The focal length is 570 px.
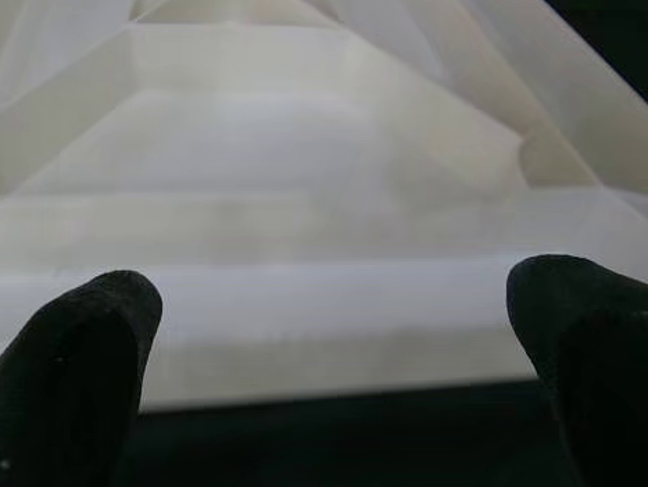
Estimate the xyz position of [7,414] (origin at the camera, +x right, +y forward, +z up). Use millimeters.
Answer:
(-34, 60, -19)

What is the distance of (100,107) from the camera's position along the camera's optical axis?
0.184 metres

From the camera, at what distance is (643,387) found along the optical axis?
7.0 cm

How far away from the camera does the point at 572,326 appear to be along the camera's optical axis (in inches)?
3.32

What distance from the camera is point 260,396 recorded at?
11.7 cm

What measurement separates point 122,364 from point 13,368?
18 mm

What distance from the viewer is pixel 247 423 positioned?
120mm

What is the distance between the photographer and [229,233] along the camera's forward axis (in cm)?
14.2

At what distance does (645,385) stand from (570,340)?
0.048 ft

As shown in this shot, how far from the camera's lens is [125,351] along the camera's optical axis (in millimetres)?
82

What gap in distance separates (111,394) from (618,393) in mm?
66

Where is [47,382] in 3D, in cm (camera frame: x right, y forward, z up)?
(-3.2, 6.5, -1.6)

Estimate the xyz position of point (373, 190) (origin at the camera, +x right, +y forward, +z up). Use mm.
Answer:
(15, 177, 17)

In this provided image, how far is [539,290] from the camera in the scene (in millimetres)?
93

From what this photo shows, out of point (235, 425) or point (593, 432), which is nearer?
point (593, 432)

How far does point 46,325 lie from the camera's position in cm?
7.0

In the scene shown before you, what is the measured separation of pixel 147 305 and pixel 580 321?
66 mm
